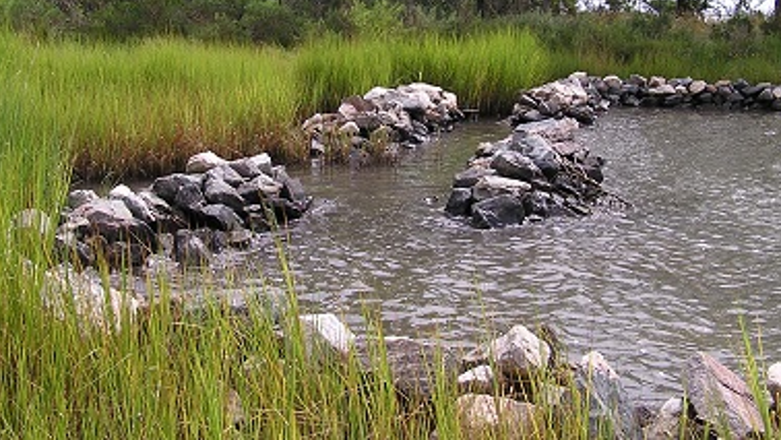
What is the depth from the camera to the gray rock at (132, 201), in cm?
555.9
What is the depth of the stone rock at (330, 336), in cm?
291.6
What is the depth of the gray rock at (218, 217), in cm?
571.9
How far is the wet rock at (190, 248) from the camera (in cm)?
508.6
